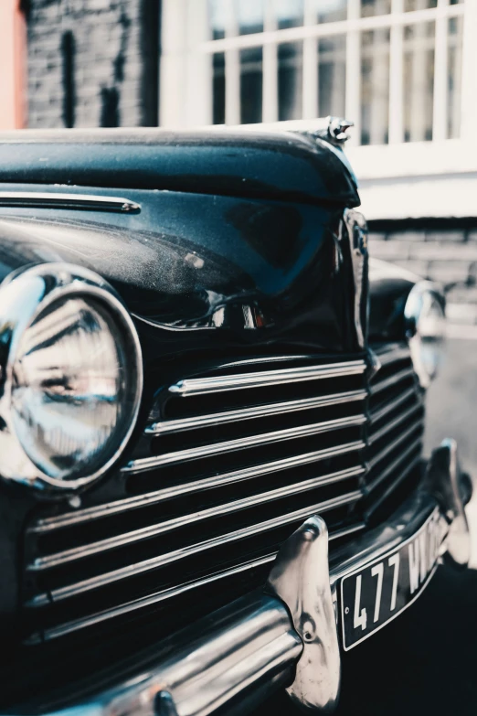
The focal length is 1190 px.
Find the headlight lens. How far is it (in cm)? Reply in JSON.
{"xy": [69, 390], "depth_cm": 119.4}
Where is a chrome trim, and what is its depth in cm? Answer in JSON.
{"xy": [173, 591], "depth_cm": 134.5}
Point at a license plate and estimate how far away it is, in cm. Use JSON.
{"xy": [388, 583], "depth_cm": 155.2}
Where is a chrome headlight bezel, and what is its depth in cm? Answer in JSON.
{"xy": [422, 332], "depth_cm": 197.8}
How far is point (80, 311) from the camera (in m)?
1.203
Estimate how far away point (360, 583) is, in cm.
148.4
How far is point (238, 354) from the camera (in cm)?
142.9
